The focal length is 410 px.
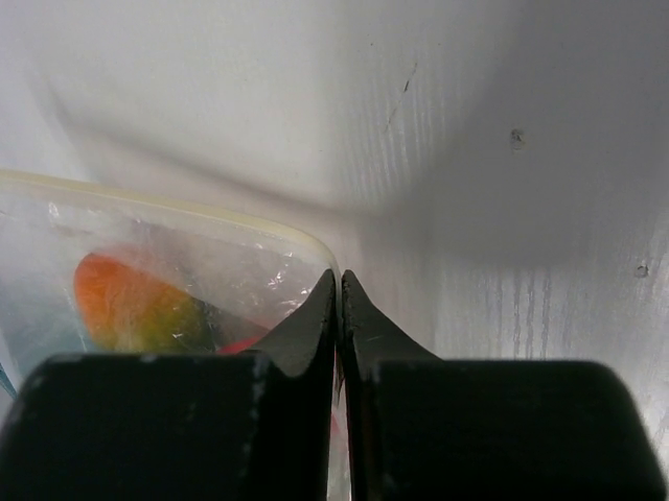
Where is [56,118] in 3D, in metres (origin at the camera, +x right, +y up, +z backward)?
(-0.167, 0.080, -0.239)

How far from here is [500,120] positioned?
0.334 ft

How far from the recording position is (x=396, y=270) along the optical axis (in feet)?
0.47

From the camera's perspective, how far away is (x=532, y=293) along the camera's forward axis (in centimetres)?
11.9

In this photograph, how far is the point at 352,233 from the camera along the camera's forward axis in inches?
5.81

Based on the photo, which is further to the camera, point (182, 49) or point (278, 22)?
point (182, 49)

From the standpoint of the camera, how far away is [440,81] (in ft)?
0.35

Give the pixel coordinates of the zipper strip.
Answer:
(157, 199)

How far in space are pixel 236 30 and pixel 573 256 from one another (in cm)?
12.5

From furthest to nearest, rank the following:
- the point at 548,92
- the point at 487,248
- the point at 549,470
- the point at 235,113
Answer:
the point at 235,113
the point at 487,248
the point at 548,92
the point at 549,470

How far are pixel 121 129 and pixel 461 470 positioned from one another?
22.5 centimetres

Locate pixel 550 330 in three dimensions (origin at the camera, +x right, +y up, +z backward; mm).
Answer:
(63, -23, -121)

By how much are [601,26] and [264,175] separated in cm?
11.4

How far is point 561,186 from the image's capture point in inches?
3.98

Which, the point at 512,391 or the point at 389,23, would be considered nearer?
the point at 512,391

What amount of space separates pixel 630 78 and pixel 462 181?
0.04 metres

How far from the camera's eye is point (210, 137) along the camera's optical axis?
0.554 ft

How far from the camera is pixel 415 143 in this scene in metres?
0.12
